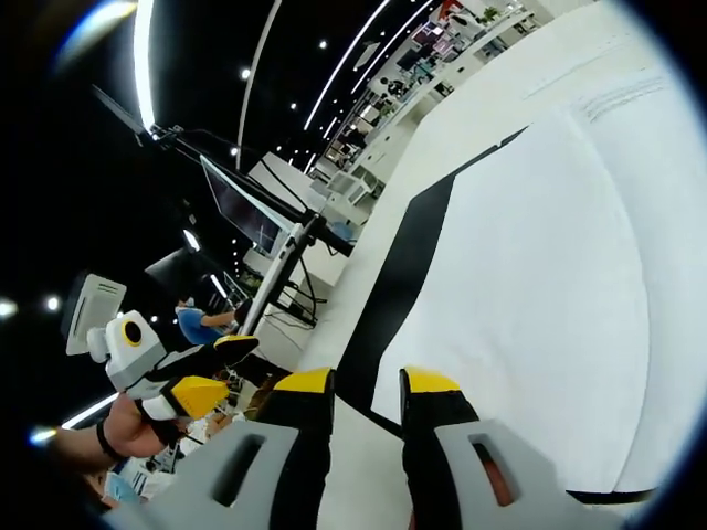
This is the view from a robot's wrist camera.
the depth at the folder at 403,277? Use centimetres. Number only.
26
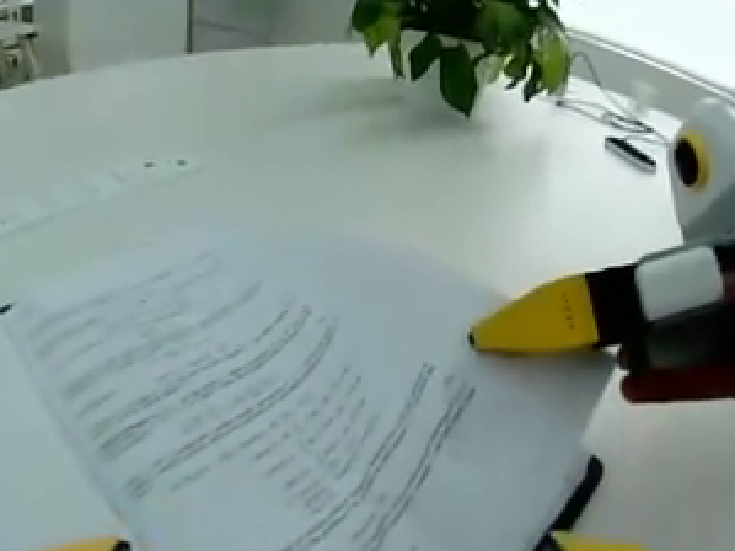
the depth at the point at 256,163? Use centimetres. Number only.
52
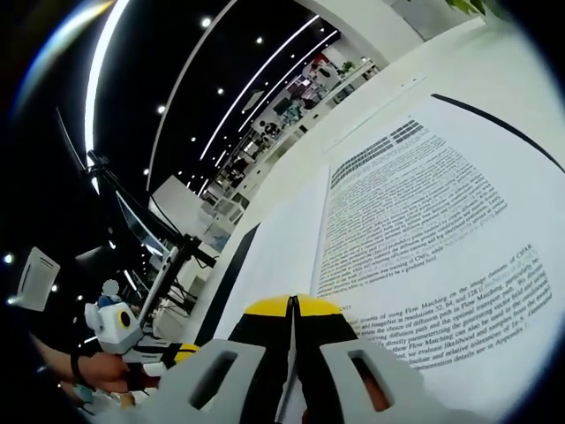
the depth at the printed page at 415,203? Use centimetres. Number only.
10
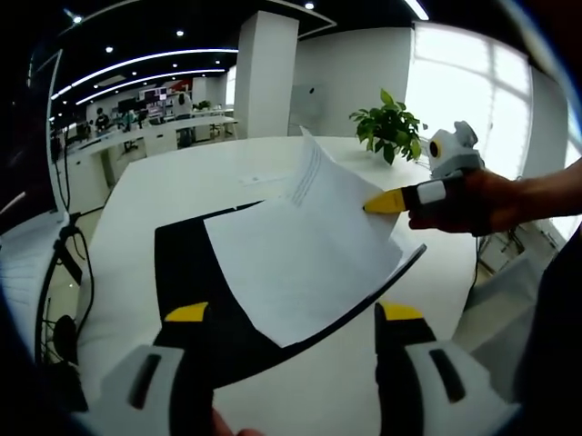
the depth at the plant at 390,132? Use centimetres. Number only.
76
